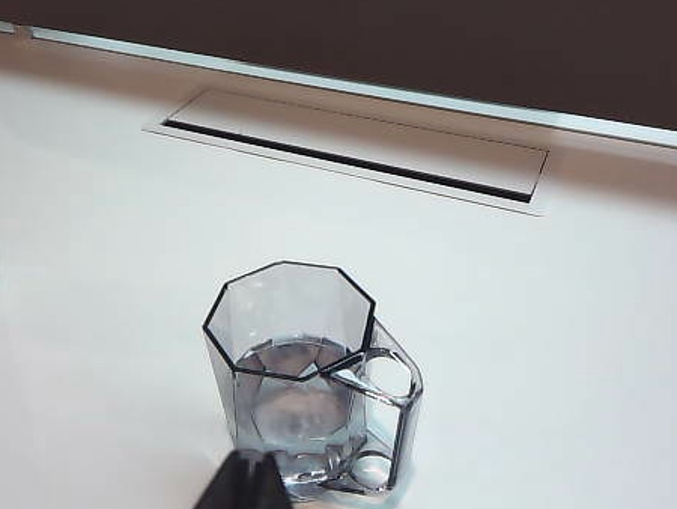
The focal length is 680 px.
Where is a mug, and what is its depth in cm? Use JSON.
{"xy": [298, 339], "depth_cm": 37.9}
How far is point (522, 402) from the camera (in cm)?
40.6
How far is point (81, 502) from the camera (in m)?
0.359
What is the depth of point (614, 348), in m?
0.439
